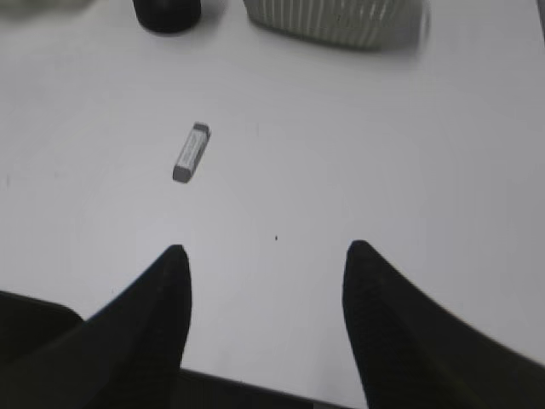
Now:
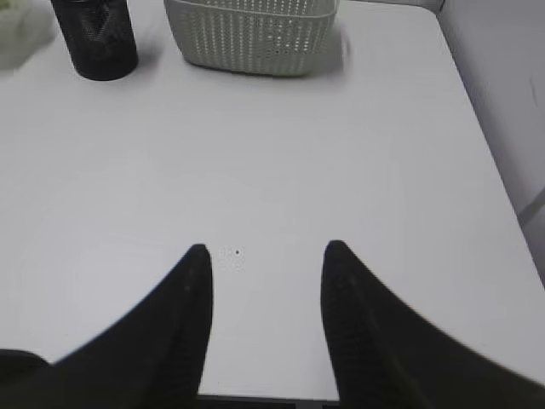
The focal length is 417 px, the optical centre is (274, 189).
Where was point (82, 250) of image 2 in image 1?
[126, 207]
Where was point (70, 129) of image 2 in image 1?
[127, 82]
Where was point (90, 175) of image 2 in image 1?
[142, 132]
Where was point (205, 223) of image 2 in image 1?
[249, 197]
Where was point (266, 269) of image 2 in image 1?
[305, 254]
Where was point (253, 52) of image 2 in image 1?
[322, 17]
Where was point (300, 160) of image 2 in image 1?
[356, 142]
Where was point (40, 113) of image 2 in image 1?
[100, 62]
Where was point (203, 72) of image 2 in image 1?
[266, 33]
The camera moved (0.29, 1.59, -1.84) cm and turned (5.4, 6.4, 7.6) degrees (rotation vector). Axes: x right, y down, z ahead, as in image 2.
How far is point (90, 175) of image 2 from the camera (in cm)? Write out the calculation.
Same point in image 1: (142, 132)
Lens distortion: small
With the camera's turn undone = (142, 132) rotated by (-5.4, -6.4, -7.6) degrees = (86, 192)
Parallax in y = 192 − 175 = 17 px
Pixels from centre = 192 − 189 = 3 px
Depth = (focal length × move down − pixels from centre × move ahead) ÷ parallax = (417 × 1.59 − 3 × (-1.84)) ÷ 17 = (663.03 − (-5.52)) ÷ 17 = 668.55 ÷ 17 = 39.3 cm
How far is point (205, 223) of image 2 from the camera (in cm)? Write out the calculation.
Same point in image 1: (249, 197)
Lens distortion: small
With the camera's turn undone = (249, 197) rotated by (-5.4, -6.4, -7.6) degrees = (205, 243)
Parallax in y = 243 − 223 = 20 px
Pixels from centre = 243 − 189 = 54 px
Depth = (focal length × move down − pixels from centre × move ahead) ÷ parallax = (417 × 1.59 − 54 × (-1.84)) ÷ 20 = (663.03 − (-99.36)) ÷ 20 = 762.39 ÷ 20 = 38.1 cm
